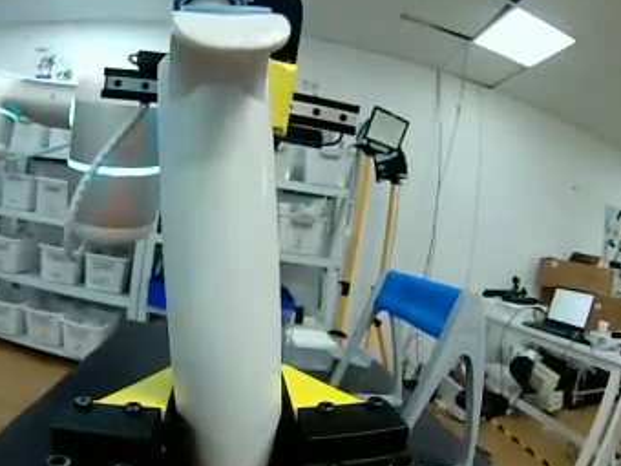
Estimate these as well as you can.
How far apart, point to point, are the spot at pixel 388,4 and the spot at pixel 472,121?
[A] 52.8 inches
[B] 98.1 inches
A
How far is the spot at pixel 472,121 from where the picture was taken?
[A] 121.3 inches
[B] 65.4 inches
A
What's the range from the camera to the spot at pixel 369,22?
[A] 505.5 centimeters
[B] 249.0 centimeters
B
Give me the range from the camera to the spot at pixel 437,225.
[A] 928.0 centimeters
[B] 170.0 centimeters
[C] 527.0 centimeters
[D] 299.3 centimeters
D
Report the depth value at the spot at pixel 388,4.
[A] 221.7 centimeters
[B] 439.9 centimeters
A
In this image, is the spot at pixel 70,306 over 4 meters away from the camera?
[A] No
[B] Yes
A
